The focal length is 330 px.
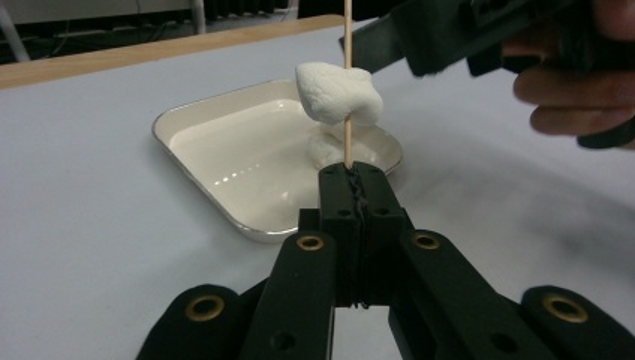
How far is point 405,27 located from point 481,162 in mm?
222

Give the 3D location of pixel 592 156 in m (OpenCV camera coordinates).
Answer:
(0.276, -0.024, 0.324)

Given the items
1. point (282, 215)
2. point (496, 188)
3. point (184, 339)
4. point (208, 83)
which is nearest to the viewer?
point (184, 339)

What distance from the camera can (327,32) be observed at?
486 mm

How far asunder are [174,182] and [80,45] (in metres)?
1.878

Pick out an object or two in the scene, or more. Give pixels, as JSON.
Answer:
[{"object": "skewer", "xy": [348, 143]}]

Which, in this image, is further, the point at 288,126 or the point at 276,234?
the point at 288,126

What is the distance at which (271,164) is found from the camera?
0.249 meters

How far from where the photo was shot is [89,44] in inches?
64.22

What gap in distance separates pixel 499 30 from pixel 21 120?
1.056 feet

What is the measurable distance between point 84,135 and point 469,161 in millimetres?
317

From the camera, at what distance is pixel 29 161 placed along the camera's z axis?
22.0 cm

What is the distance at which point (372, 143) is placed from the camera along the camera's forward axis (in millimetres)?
276

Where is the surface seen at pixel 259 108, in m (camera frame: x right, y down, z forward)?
(-0.054, -0.066, 0.301)

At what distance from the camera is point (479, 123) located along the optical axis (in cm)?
34.2

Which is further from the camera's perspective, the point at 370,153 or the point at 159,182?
the point at 370,153

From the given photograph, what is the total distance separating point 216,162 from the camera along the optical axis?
24.1 cm

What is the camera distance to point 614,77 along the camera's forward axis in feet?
0.483
